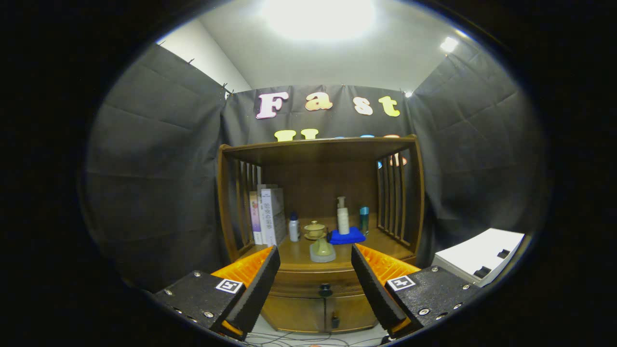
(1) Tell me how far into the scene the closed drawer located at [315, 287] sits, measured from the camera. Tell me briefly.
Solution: Roughly 33.7 cm from the viewpoint.
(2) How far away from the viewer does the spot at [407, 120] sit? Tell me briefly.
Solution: Depth: 124.2 cm.
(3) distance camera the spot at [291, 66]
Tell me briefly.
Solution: 211.9 cm from the camera.
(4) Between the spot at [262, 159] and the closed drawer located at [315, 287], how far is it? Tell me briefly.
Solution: It's about 51.1 cm.
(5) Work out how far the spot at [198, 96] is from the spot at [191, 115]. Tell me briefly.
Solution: Straight line: 26.8 cm.
